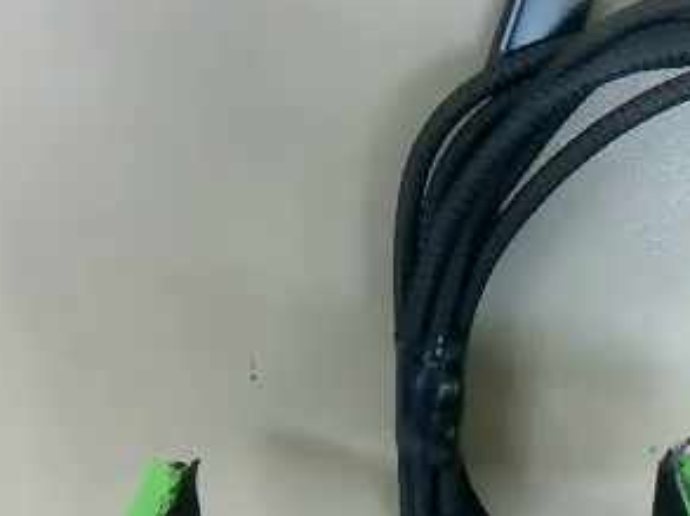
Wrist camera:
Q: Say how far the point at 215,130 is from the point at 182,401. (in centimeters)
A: About 5.7 centimeters
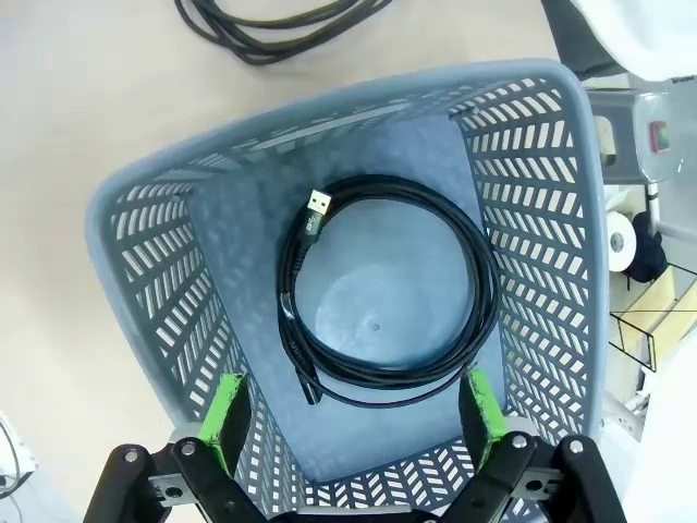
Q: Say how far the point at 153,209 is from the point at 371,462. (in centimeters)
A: About 28.6 centimeters
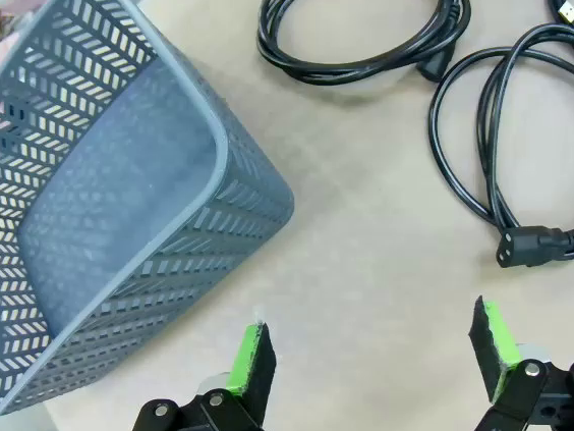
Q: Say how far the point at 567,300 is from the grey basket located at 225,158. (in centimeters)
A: About 23.3 centimeters
